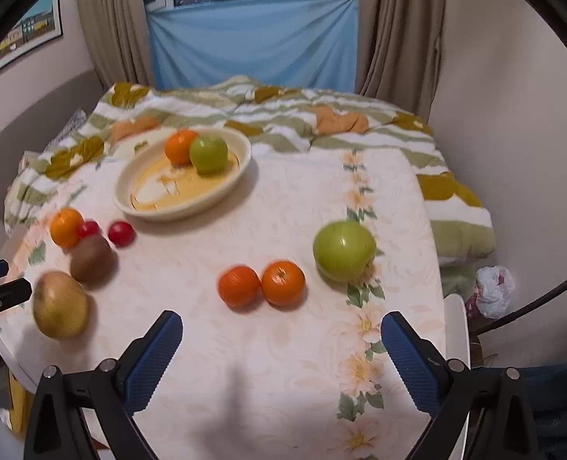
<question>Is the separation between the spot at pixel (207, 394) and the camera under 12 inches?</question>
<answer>yes</answer>
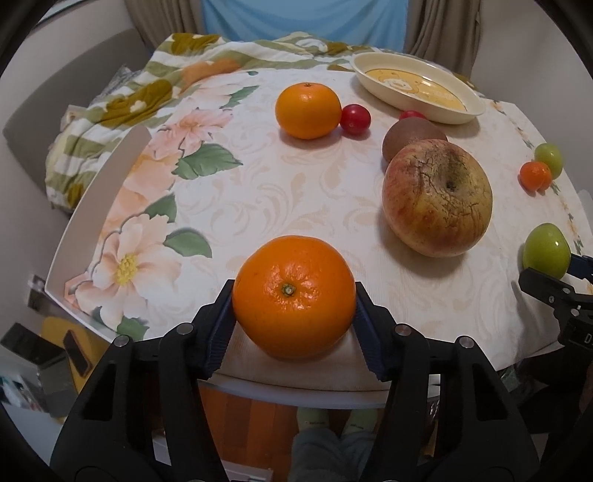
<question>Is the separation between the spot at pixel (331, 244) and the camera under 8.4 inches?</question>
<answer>yes</answer>
